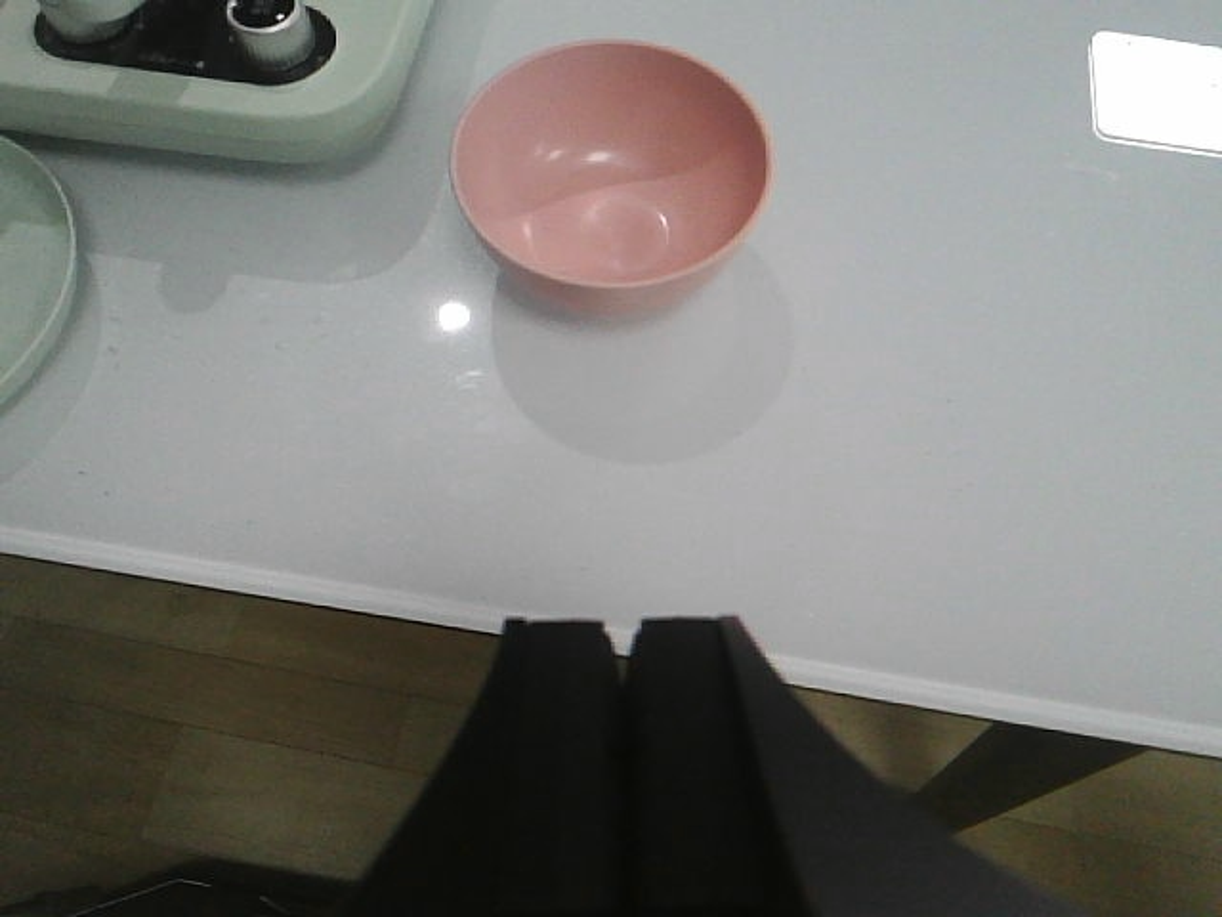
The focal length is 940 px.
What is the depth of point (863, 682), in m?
0.36
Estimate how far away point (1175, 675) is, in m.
0.36
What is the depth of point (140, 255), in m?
0.44
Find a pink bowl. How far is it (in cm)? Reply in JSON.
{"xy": [608, 161], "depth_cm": 44.7}
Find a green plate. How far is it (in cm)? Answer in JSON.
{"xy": [35, 218], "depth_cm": 43.7}
